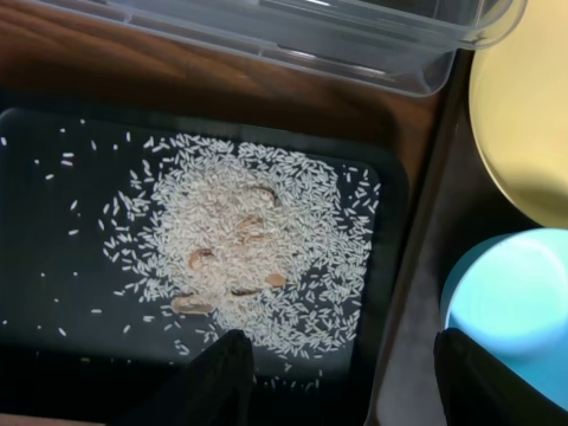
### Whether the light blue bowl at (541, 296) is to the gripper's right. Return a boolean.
true

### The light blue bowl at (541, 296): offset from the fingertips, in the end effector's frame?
14.3 cm right; 9.9 cm down; 14.7 cm forward

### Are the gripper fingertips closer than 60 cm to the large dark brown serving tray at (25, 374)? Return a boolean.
true

